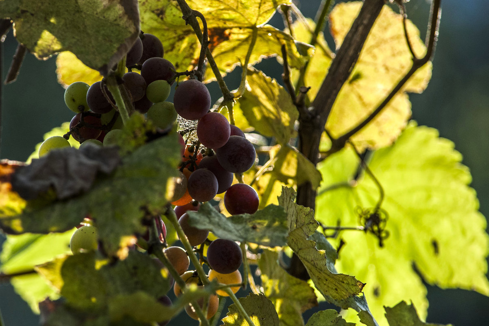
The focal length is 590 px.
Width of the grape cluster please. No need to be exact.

Best guess: 3 inches.

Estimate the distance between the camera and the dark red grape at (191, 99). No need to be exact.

That's 10 inches.

